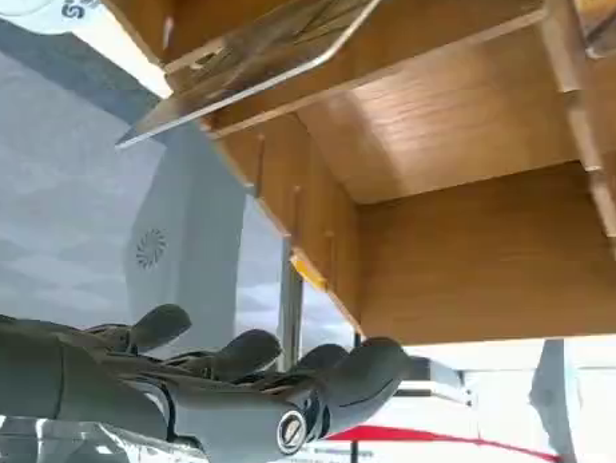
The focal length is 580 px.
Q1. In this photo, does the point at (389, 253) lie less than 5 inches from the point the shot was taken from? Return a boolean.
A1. False

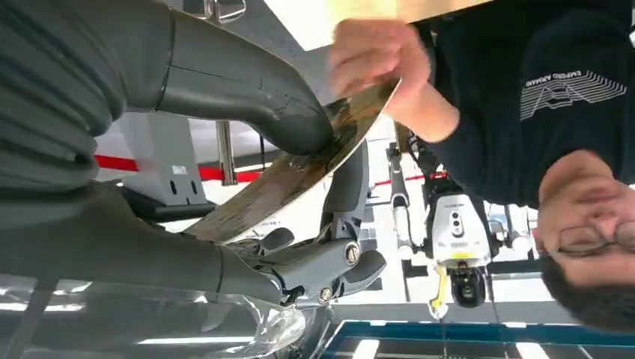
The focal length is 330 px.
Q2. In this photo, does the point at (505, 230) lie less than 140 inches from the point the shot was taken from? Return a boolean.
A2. True

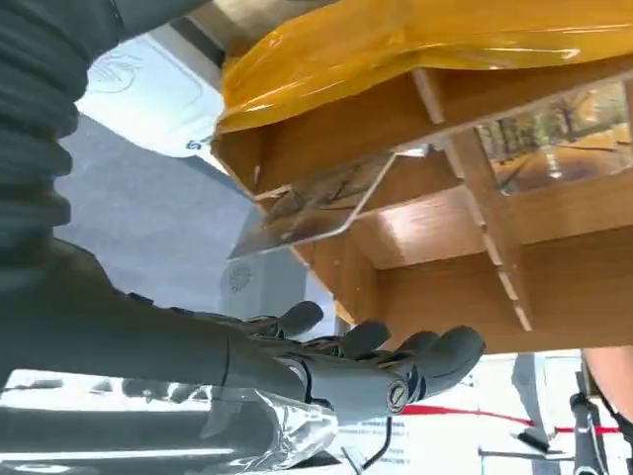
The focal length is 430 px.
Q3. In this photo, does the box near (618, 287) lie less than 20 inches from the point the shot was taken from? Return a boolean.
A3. True

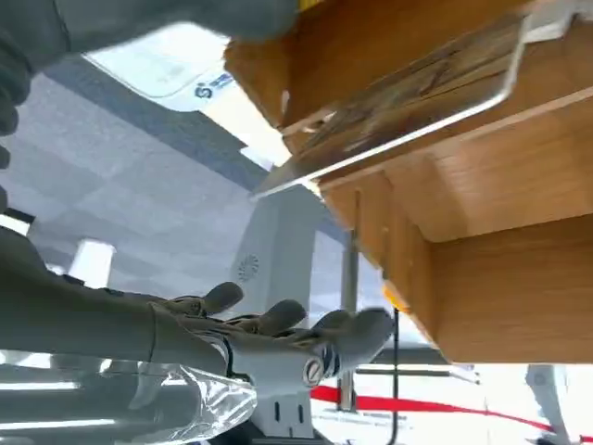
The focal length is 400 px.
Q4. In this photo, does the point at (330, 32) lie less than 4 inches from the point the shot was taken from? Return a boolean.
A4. False

